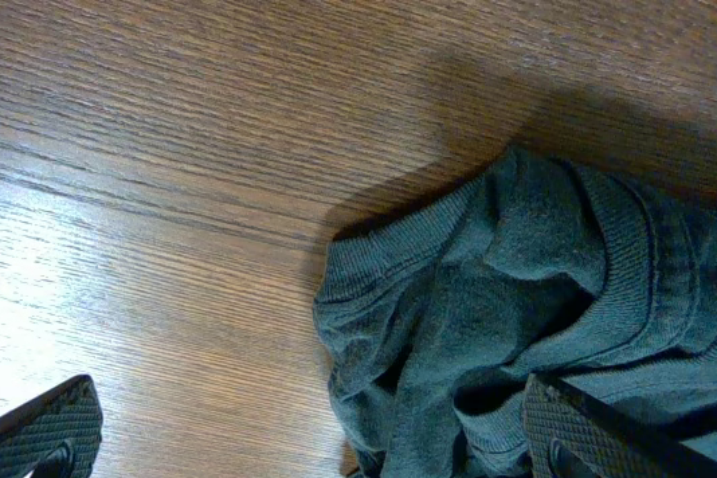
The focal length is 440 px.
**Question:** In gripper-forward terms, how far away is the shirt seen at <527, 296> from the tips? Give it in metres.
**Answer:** 0.060

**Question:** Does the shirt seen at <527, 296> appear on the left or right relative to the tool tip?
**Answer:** right

